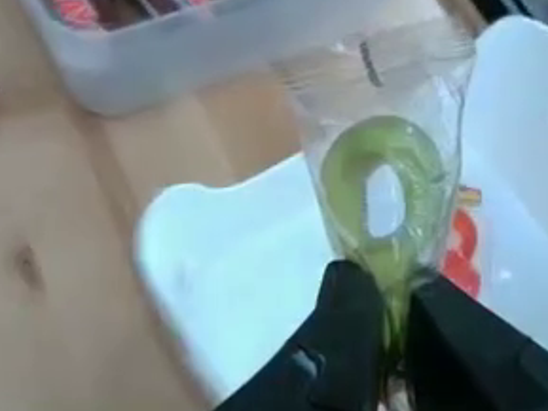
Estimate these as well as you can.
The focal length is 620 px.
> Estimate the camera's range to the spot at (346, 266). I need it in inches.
About 4.0 in.
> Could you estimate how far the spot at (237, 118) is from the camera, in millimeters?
I'd estimate 300 mm.
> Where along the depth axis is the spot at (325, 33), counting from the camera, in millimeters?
Close to 315 mm.
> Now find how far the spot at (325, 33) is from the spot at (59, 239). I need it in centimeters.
Best guess: 16.1 cm.
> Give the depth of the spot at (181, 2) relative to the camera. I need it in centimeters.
It's 29.4 cm away.
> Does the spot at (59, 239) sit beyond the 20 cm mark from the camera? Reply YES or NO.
YES.
